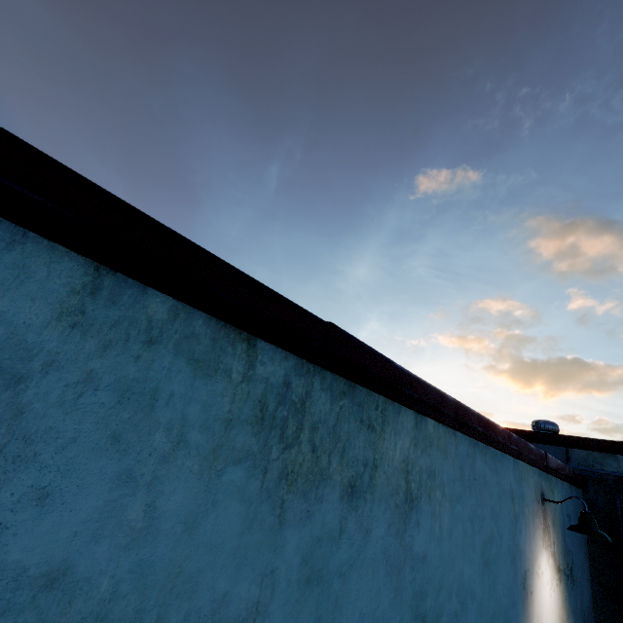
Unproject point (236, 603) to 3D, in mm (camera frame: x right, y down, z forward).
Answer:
(-349, 1350, 1442)

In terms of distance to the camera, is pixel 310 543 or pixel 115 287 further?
pixel 310 543

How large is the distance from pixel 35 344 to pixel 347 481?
1.81 meters

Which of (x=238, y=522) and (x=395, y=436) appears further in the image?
(x=395, y=436)

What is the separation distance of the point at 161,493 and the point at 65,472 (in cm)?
36

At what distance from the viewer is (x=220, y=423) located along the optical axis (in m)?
1.51

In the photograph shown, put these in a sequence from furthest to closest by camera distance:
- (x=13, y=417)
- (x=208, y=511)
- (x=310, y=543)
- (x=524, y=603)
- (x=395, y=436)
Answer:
(x=524, y=603)
(x=395, y=436)
(x=310, y=543)
(x=208, y=511)
(x=13, y=417)

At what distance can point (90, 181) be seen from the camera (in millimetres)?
1212

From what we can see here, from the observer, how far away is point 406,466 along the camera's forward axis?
2.48 metres

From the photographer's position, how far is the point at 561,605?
15.0ft

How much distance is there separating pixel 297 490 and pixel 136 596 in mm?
820

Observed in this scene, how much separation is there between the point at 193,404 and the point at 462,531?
2982 millimetres

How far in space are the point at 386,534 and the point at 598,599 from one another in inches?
279

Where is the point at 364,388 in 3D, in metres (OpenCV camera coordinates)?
(0.39, 0.56, 2.27)

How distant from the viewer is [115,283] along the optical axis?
4.25 feet

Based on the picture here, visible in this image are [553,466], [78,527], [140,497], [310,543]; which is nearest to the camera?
[78,527]

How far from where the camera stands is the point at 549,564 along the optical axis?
448 cm

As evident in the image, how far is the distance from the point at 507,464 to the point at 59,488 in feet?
15.1

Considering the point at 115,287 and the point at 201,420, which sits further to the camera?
the point at 201,420

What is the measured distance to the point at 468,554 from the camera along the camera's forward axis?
2955 mm

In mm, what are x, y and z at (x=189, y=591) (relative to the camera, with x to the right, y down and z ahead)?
(-517, 1185, 1319)

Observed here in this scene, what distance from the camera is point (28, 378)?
108 cm

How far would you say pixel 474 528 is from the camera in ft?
10.2
